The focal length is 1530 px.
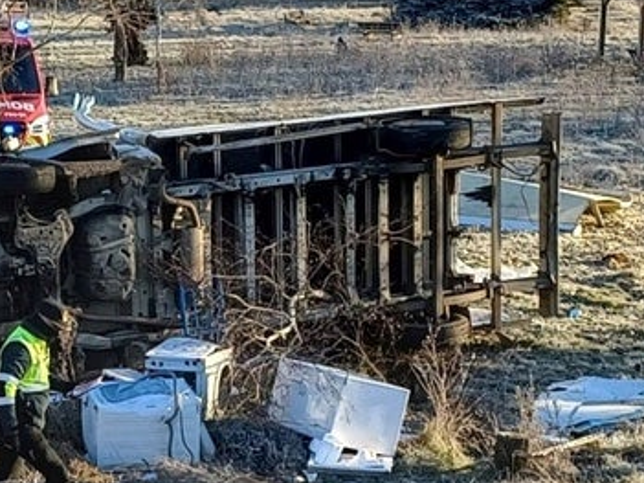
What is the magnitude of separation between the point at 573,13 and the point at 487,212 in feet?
76.0

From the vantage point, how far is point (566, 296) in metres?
13.6

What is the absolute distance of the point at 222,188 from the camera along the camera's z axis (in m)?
10.7

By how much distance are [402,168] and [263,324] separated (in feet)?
5.43

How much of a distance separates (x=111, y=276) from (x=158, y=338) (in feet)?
1.83

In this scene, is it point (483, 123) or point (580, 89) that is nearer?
point (483, 123)

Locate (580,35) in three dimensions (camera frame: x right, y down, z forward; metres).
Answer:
(5.65, -4.50, 33.96)

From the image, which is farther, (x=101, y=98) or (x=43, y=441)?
(x=101, y=98)

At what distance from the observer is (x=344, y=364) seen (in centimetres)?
1121

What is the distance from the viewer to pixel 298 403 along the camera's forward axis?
9.83 meters

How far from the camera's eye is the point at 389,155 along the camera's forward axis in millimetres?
11370

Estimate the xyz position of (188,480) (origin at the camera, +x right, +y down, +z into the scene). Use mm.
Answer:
(-778, 1386, 8893)

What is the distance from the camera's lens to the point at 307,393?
32.1 feet

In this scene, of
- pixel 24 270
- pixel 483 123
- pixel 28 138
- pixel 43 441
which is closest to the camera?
pixel 43 441

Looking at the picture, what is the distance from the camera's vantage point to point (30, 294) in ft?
34.0

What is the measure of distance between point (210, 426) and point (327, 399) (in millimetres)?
763

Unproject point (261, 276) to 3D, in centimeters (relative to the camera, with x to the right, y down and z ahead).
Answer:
(-43, 25, 1097)

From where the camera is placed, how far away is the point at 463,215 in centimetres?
1648

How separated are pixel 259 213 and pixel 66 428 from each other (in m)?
2.37

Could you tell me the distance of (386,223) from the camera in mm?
11542

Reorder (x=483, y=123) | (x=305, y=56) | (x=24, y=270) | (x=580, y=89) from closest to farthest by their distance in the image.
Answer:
(x=24, y=270)
(x=483, y=123)
(x=580, y=89)
(x=305, y=56)

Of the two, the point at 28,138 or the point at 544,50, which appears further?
the point at 544,50

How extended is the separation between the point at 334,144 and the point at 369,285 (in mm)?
1106
